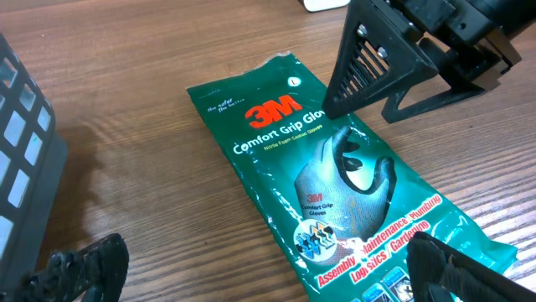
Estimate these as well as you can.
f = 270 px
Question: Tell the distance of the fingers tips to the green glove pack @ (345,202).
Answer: 5.3in.

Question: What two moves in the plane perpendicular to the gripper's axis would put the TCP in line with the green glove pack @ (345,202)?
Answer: 2.4in right, 2.3in down.

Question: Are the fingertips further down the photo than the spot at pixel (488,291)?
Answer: No.

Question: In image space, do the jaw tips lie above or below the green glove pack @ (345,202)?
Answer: Below.

